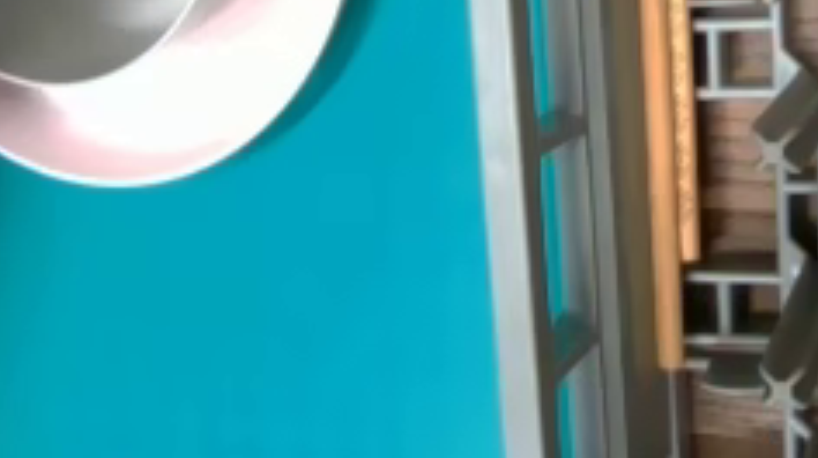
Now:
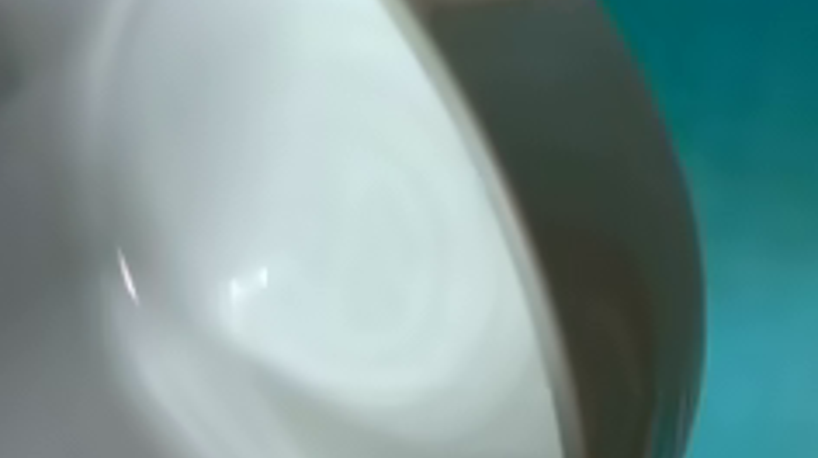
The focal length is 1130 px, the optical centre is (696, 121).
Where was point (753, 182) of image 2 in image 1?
[384, 350]
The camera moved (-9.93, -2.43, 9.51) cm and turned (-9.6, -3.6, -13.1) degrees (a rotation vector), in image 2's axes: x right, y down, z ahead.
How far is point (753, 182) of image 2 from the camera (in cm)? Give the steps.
In image 1: (384, 350)
Lens distortion: small
Corrected for the turn = (384, 350) rotated by (9.6, 3.6, 13.1) degrees = (442, 91)
Parallax in x = 442 - 753 = -311 px
Pixels from centre = 442 - 696 = -254 px
Depth = (focal length × move right - pixels from centre × move ahead) / parallax = (1130 × (-9.93) - (-254) × 9.51) / (-311) = (-11220.9 - (-2415.54)) / (-311) = -8805.36 / (-311) = 28.3 cm
